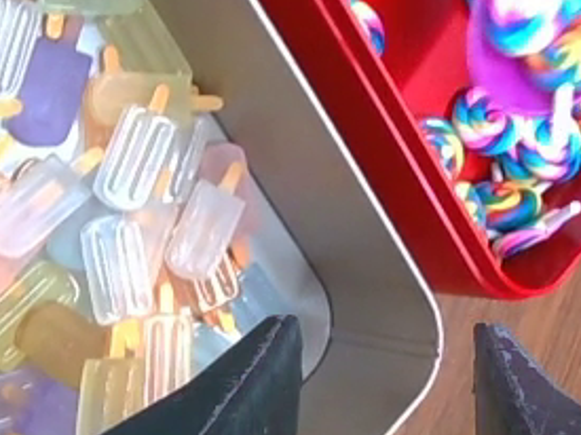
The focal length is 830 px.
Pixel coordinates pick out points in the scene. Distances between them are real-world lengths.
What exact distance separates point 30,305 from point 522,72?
14.3 centimetres

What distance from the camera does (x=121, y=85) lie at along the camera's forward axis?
225 mm

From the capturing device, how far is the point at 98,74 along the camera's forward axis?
22.5cm

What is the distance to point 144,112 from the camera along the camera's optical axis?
0.227 meters

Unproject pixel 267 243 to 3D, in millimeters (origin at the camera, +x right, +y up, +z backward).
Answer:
(-6, -8, -251)

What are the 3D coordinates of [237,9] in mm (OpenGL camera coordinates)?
(-12, 49, -198)

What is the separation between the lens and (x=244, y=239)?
0.246 meters

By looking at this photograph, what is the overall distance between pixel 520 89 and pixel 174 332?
118mm

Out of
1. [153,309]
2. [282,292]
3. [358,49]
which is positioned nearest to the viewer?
[358,49]

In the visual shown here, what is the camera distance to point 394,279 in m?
0.223

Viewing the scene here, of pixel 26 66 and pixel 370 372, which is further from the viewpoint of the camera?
pixel 370 372

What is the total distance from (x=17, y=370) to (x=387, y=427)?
3.59 inches

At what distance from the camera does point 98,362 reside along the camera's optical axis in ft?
0.723

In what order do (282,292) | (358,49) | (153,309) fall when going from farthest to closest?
(282,292) > (153,309) > (358,49)

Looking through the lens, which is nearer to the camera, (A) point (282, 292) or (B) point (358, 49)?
(B) point (358, 49)

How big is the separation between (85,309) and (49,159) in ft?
0.127

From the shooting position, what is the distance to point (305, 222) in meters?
0.243

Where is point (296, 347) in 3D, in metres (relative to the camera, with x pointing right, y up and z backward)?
(0.001, -0.022, -0.143)

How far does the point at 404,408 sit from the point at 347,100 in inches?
3.25

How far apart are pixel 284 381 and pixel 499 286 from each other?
123mm

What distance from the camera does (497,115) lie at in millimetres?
286

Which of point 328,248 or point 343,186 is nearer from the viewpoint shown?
point 343,186

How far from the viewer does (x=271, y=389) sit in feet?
0.386
